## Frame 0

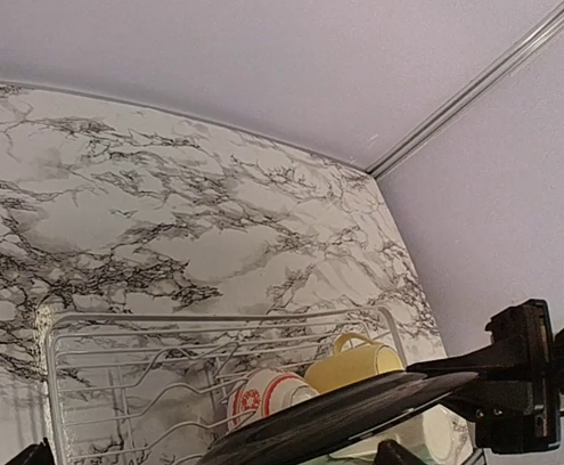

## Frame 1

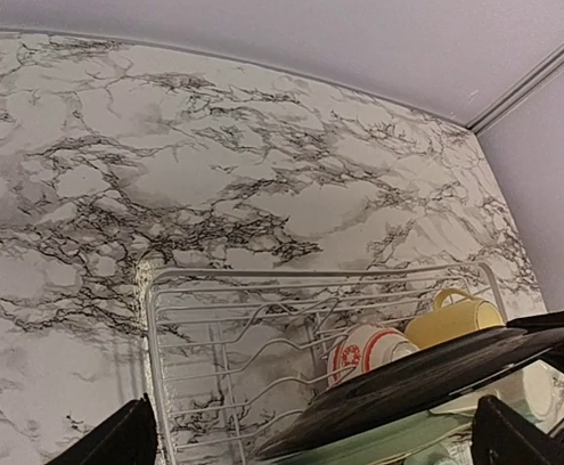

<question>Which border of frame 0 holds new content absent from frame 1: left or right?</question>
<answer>right</answer>
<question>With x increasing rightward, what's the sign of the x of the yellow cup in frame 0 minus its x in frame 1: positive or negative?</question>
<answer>negative</answer>
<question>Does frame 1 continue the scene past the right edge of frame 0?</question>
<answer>no</answer>
